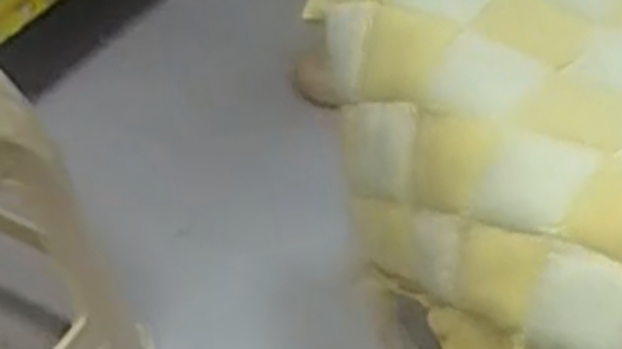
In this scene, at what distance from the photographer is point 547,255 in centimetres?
61.7

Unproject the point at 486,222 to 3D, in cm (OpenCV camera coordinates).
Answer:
(10.7, 2.9, 65.8)

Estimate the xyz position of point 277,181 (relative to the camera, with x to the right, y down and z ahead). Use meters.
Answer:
(-0.036, 0.008, 1.239)

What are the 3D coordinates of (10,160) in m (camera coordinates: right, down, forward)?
(-0.206, -0.008, 0.784)

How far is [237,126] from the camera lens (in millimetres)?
1200

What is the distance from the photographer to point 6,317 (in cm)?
105.0

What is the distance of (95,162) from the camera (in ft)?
4.38

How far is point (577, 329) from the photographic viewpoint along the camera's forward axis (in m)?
0.60

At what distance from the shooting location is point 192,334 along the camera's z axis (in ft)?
3.47

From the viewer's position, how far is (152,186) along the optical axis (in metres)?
1.32

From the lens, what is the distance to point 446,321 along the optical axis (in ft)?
2.30

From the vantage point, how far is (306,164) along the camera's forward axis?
120.2 cm
